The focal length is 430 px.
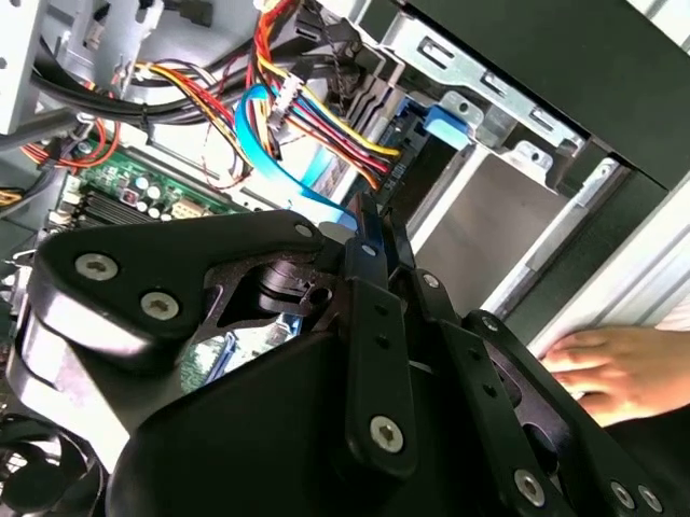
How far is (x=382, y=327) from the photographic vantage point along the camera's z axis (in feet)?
0.288

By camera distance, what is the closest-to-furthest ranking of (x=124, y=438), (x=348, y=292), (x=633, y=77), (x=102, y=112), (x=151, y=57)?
(x=124, y=438)
(x=348, y=292)
(x=633, y=77)
(x=102, y=112)
(x=151, y=57)

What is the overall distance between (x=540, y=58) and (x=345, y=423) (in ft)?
0.429

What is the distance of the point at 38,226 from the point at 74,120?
0.365 feet

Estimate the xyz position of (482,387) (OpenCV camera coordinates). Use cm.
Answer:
(2.8, 2.6, 8.5)

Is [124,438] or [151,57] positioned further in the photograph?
[151,57]

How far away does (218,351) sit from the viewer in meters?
0.374

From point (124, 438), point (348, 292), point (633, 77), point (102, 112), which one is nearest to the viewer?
point (124, 438)

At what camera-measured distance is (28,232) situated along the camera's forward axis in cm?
32.0

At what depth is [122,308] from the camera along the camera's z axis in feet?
0.215

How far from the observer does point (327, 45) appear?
8.88 inches

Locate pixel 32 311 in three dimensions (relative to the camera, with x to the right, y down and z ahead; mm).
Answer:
(-50, 9, 68)

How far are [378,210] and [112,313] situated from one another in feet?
0.379

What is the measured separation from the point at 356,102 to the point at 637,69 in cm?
14.9

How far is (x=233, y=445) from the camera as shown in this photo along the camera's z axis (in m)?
0.061

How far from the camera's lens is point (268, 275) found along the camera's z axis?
0.107 meters

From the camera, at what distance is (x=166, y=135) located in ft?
0.982

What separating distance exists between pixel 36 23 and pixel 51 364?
4.78 inches

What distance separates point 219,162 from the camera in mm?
308

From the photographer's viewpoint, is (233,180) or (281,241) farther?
(233,180)

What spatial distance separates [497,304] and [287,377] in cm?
13.3

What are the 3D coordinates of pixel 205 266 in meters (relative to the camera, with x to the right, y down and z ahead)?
(-0.027, 0.002, 0.083)

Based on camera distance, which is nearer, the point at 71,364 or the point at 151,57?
the point at 71,364
